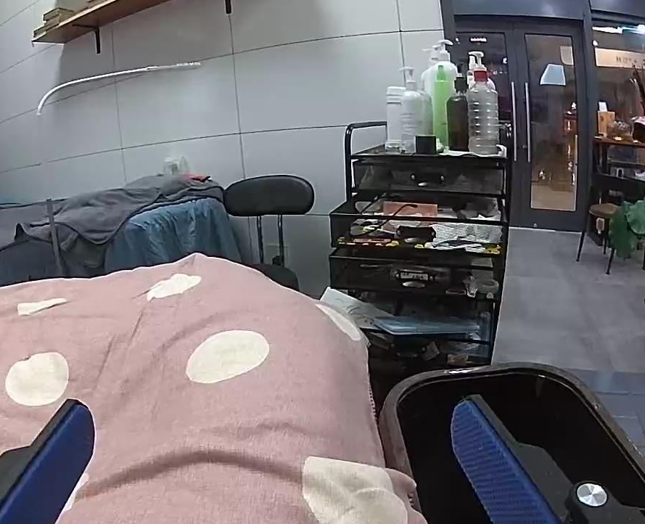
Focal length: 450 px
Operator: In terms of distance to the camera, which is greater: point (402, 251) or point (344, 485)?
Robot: Point (402, 251).
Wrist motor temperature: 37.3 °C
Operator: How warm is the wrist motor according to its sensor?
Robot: 37.3 °C
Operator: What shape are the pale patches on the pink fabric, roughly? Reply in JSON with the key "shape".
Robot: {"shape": "round"}
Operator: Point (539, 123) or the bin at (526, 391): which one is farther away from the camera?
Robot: Point (539, 123).
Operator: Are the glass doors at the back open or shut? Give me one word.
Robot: Shut
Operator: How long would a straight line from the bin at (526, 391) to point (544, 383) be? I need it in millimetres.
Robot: 22 millimetres.
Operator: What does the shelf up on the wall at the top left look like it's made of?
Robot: Wood, with dark brackets
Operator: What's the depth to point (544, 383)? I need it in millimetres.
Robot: 412 millimetres.
